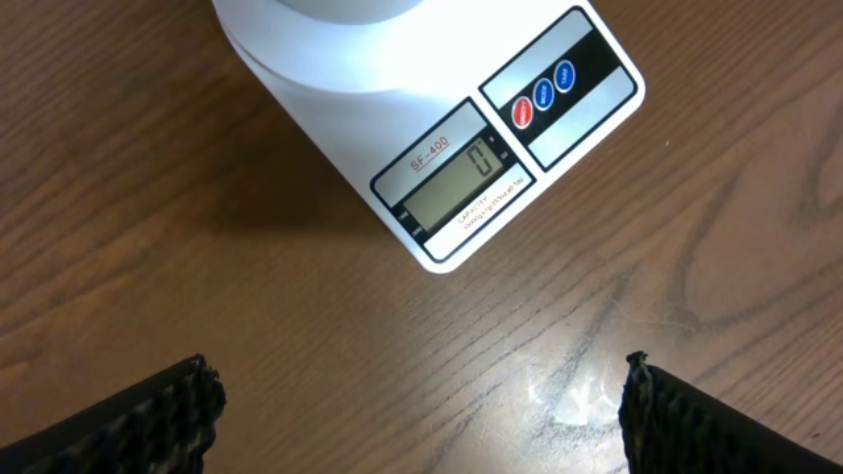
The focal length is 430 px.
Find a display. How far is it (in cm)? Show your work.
Pixel: (472, 169)
Edge pixels: (415, 218), (492, 151)
Apparent span = √((492 - 415)² + (218 - 151)²) = 102 px
Real span ≈ 5.1 cm
Depth = focal length · real span / apparent span = 430 · 5.1 / 102 = 21.5 cm
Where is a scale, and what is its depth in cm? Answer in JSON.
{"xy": [455, 96], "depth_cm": 21.3}
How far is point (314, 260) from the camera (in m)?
0.23
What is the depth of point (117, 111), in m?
0.23
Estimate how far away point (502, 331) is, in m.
0.24
